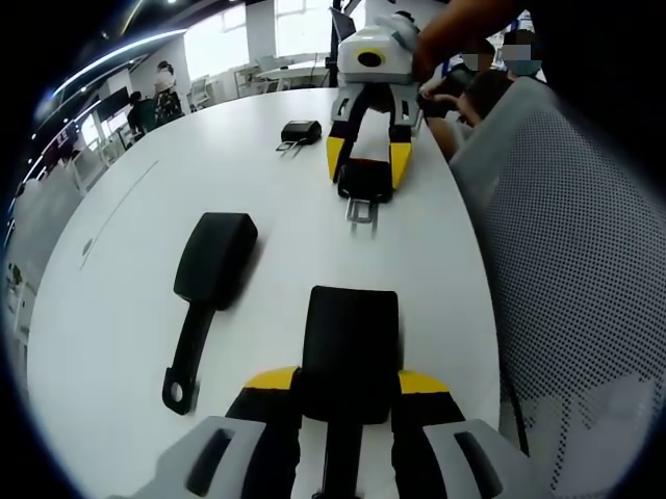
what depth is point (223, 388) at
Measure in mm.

about 111 mm

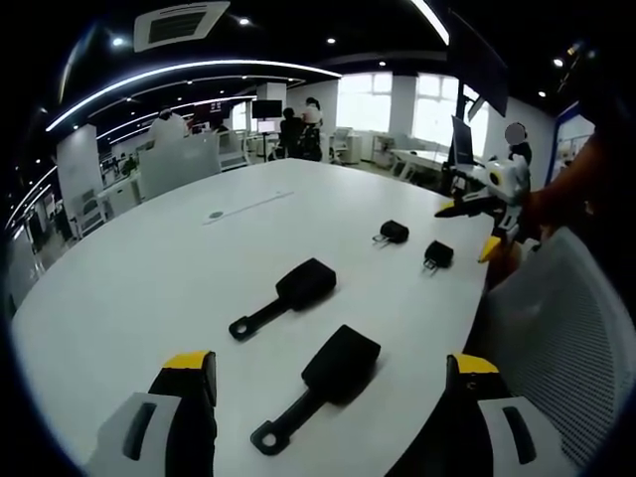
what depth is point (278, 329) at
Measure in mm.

about 239 mm

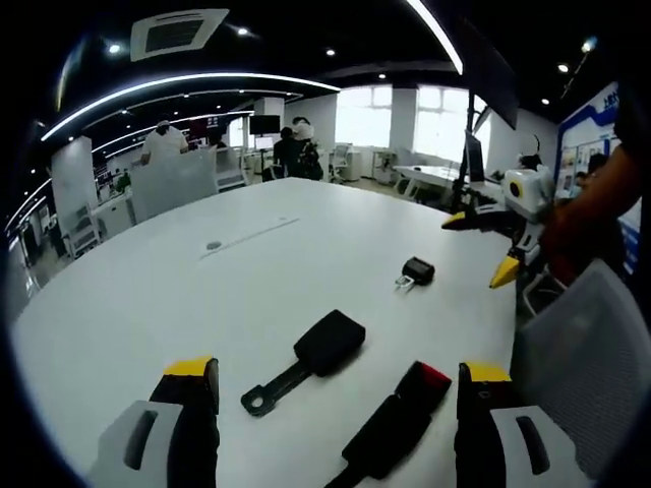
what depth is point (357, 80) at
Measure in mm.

about 3947 mm

